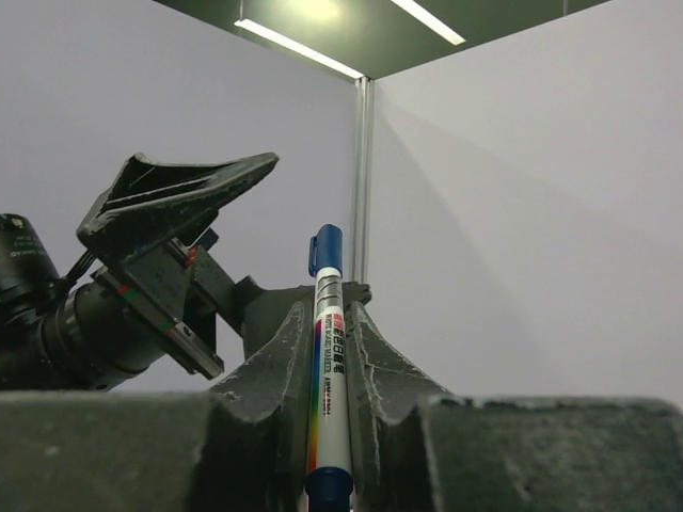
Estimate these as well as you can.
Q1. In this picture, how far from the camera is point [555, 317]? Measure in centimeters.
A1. Approximately 73.2 cm.

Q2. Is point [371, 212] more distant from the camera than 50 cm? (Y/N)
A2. Y.

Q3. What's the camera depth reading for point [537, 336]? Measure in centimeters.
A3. Approximately 75.1 cm.

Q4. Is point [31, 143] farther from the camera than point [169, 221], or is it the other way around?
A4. Point [31, 143].

